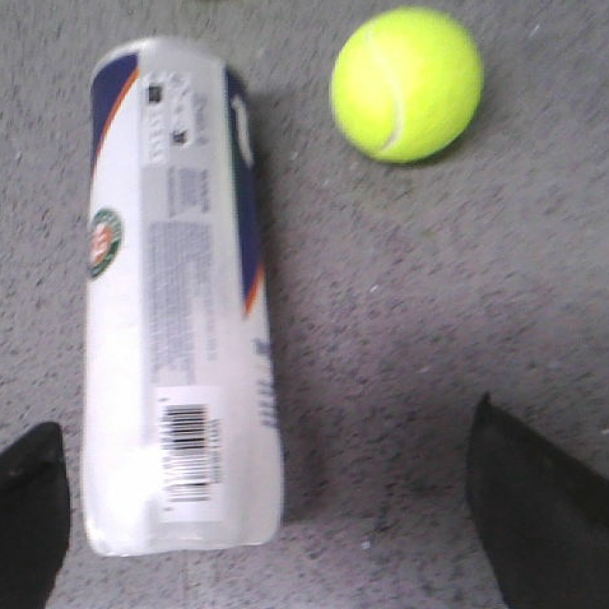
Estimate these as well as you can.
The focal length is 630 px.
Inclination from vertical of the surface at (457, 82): 40 degrees
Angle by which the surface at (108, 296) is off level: 26 degrees
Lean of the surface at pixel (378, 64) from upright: 63 degrees
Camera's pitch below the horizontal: 70 degrees
